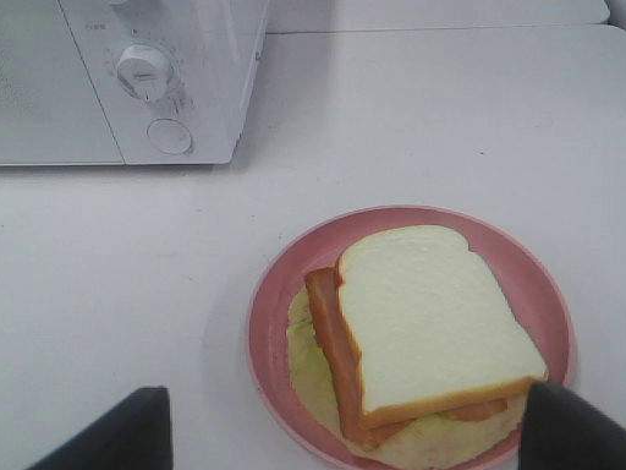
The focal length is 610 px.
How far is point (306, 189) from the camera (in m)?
0.52
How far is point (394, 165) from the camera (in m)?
0.54
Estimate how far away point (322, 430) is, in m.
0.36
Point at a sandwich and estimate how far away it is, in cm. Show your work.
Pixel: (415, 361)
Opposite edges: (346, 250), (468, 459)
Apparent span = √((468 − 346)² + (459 − 250)²) = 242 px
Physical span ≈ 15.0 cm
Depth = focal length × physical span ÷ apparent span = 610 × 15.0 ÷ 242 = 37.8 cm
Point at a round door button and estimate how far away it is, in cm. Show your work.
Pixel: (170, 137)
Opposite edges: (148, 136), (191, 136)
Apparent span = 191 − 148 = 43 px
Physical span ≈ 3.5 cm
Depth = focal length × physical span ÷ apparent span = 610 × 3.5 ÷ 43 = 49.7 cm
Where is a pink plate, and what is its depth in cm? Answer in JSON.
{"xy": [532, 293], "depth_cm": 41.9}
